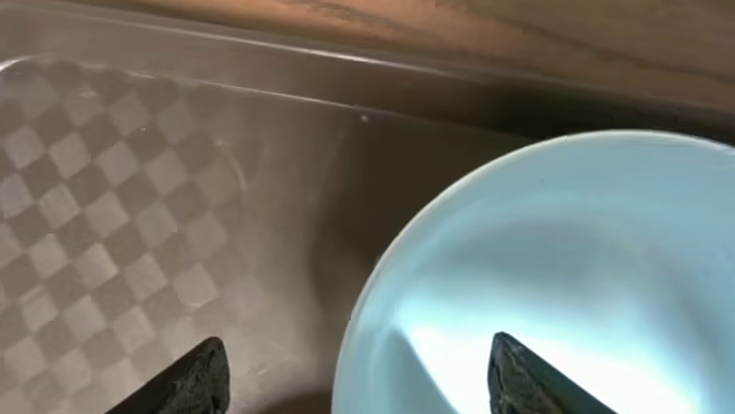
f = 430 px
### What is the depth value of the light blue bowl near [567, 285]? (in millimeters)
128 mm.

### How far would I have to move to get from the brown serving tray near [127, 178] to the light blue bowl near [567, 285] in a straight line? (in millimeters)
145 mm.

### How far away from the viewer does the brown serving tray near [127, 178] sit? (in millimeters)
143 mm.

